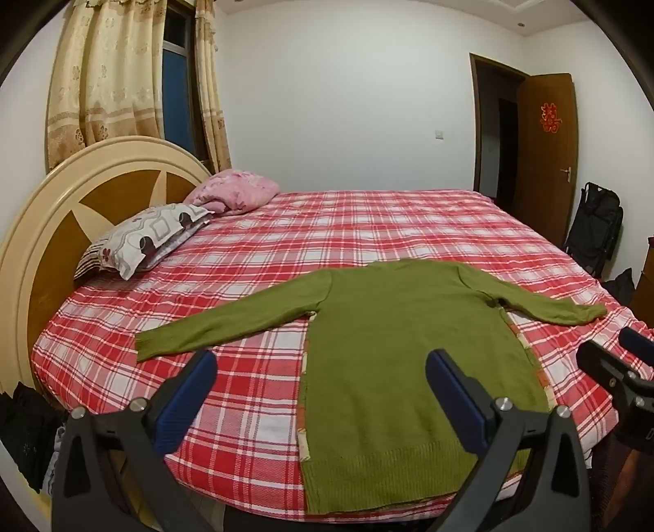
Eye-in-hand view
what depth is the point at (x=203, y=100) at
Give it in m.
1.323 m

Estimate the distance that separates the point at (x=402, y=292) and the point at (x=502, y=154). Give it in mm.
4378 mm

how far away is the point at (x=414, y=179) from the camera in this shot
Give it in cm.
213.6 cm

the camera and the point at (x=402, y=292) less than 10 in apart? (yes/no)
no

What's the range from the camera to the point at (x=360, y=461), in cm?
24.1 cm

